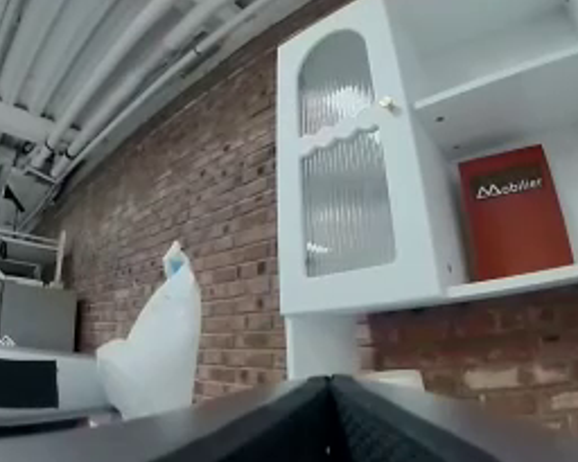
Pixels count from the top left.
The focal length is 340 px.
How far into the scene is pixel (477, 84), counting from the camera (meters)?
0.474 meters
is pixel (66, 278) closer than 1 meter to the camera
no
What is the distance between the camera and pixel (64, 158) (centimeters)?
251.0 centimeters
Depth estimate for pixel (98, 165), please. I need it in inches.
104.3 inches
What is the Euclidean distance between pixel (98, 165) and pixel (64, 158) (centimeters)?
27.9 centimeters
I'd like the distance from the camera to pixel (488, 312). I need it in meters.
0.665 meters
